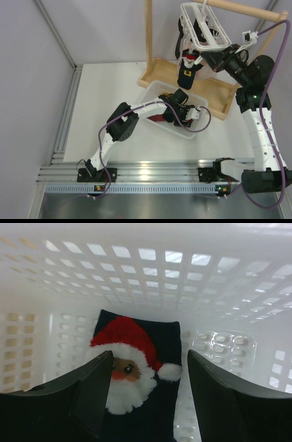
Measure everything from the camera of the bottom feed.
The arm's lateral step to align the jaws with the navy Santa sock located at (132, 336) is 0.5 in left.
